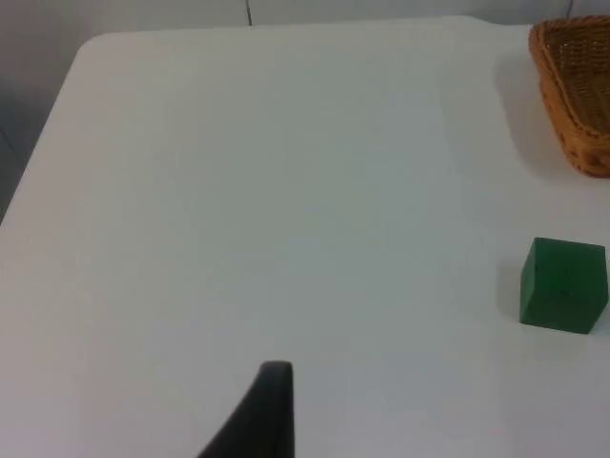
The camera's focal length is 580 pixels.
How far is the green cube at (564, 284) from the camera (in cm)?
42.8
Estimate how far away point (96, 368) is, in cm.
44.1
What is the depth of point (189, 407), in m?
0.418
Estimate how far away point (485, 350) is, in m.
0.437
